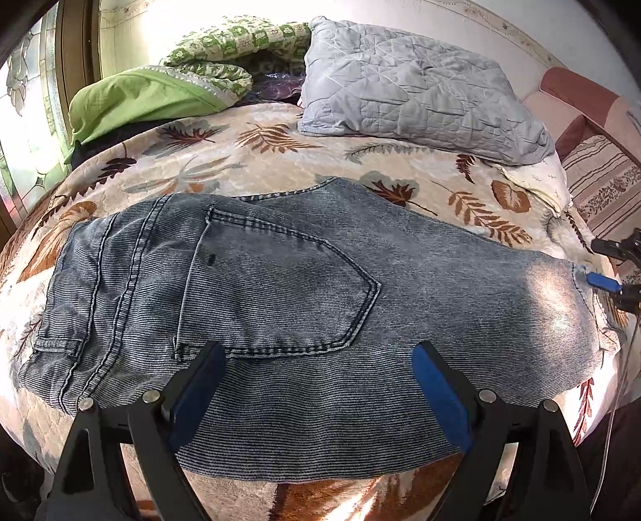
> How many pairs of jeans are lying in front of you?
One pair
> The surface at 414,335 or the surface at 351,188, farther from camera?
the surface at 351,188
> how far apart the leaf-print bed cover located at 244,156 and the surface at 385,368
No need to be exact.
34 centimetres
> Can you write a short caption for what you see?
Folded denim jeans lie on a leaf-print bed cover in front of black and blue grippers.
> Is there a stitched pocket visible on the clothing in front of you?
Yes, there is
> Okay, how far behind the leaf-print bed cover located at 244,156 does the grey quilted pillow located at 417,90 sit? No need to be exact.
6 centimetres
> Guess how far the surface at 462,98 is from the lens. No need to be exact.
41 centimetres
